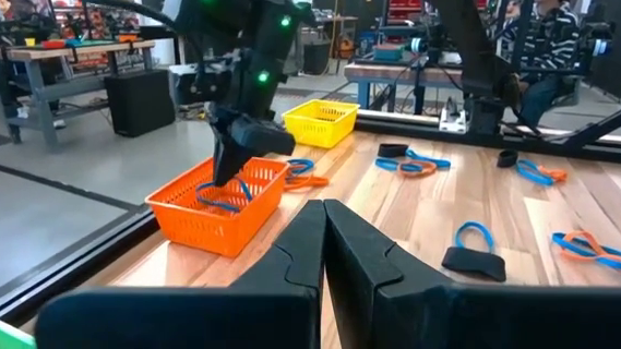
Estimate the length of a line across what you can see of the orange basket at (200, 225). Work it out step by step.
Real size ≈ 12.5 cm
Edges: (166, 184), (271, 213)
Size in pixels = √((271 − 166)² + (213 − 184)²) = 109 px
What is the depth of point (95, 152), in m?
3.062
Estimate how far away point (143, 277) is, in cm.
34.3
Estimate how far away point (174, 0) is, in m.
0.310
